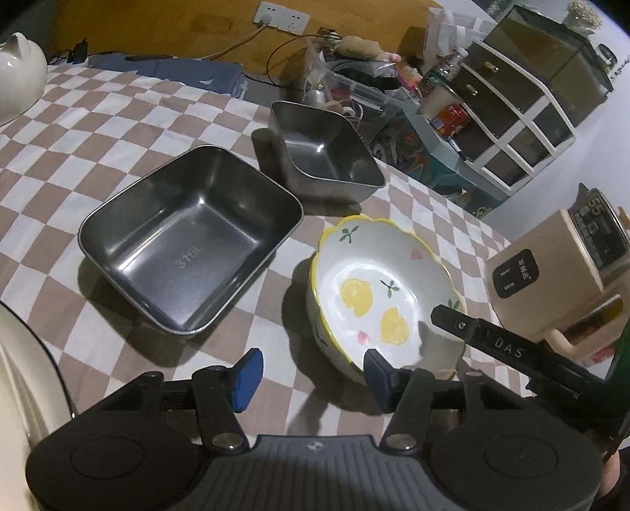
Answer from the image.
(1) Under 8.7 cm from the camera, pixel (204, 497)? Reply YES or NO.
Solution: YES
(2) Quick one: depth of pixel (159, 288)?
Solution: 18.4 cm
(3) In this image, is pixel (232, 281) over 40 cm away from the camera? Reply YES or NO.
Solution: NO
